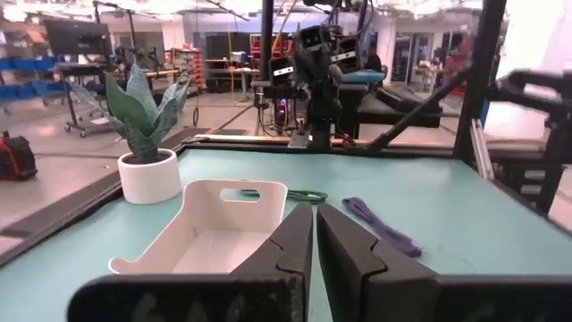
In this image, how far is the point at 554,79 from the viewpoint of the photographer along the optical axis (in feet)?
2.460

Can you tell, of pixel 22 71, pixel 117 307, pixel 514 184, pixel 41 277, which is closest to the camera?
pixel 117 307

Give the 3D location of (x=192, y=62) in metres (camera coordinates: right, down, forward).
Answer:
(-1.455, -1.540, 4.365)

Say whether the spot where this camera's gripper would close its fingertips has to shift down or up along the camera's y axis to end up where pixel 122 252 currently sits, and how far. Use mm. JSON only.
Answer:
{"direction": "down", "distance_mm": 100}

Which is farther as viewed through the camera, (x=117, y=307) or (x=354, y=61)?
(x=354, y=61)

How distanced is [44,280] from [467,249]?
21.64 inches

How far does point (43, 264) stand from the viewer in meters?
0.365

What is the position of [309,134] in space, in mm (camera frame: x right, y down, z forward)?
(61, -85, 848)

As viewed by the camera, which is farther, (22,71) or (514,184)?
(22,71)

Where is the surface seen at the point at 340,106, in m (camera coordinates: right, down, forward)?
(0.132, -0.147, 0.745)

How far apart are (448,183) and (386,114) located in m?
0.601

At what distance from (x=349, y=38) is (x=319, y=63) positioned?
73 mm

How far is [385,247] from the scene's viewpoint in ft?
0.231

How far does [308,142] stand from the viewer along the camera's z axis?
852 mm

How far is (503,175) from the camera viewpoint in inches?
31.16

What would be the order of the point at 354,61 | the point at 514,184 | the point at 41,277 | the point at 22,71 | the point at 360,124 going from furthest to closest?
the point at 22,71, the point at 360,124, the point at 514,184, the point at 354,61, the point at 41,277

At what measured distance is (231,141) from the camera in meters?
0.902

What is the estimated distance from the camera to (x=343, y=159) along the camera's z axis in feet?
2.593

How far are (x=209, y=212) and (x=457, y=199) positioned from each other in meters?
0.467

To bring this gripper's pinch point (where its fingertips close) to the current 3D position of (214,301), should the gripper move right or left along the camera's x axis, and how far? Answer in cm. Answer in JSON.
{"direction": "left", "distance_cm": 1.9}

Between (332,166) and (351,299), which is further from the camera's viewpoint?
(332,166)

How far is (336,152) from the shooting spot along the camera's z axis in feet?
2.737

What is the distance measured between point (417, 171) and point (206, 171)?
1.698 feet

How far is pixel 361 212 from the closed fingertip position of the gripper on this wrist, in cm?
41.2

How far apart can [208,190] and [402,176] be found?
1.490ft

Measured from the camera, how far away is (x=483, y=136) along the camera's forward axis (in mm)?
753

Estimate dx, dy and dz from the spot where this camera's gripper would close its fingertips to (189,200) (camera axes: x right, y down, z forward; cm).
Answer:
(-15.2, 3.4, 30.3)
